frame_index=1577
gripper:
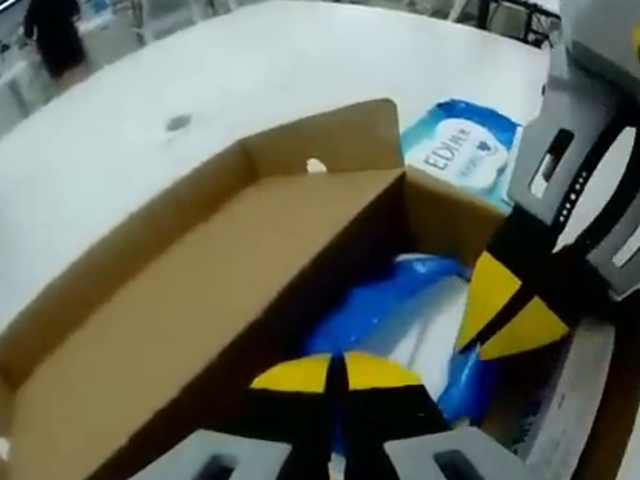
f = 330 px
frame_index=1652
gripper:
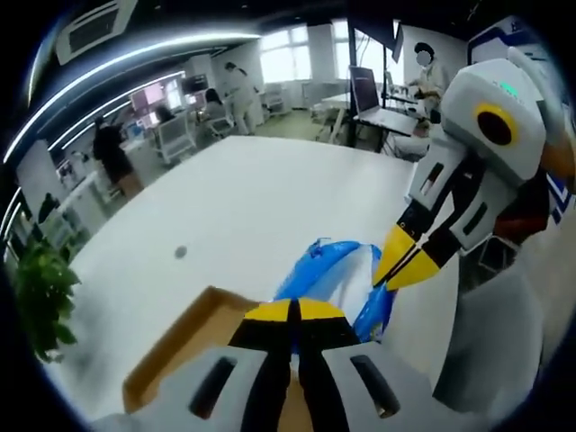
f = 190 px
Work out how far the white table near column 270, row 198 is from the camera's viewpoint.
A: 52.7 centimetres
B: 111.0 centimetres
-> A
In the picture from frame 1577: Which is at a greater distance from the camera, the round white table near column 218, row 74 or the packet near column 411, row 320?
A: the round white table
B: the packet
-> A
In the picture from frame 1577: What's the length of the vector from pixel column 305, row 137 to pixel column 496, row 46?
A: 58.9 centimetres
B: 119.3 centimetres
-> A
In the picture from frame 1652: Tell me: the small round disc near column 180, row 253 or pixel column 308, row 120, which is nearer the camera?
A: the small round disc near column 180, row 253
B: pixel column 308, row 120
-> A
